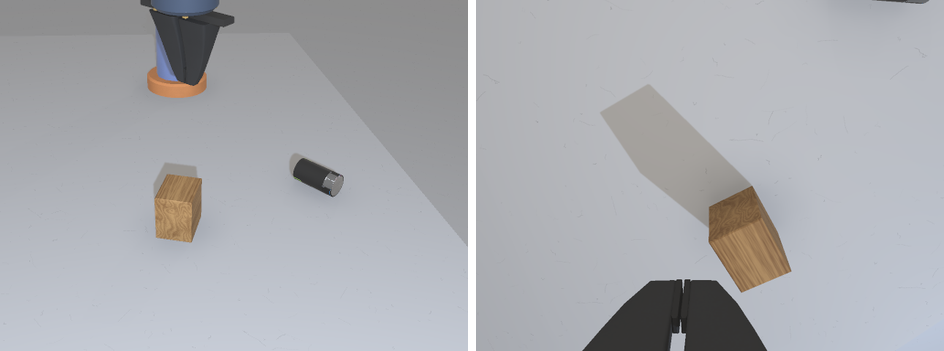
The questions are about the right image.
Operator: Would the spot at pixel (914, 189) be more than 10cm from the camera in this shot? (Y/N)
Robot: Y.
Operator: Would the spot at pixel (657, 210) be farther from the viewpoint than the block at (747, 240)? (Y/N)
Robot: Y.
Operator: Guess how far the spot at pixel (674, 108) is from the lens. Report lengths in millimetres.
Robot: 210mm.
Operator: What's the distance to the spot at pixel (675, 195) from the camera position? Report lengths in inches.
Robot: 9.2in.
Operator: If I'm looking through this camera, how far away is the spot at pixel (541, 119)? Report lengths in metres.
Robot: 0.213m.
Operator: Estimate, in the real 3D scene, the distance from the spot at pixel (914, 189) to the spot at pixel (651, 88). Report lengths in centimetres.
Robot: 19.4cm.
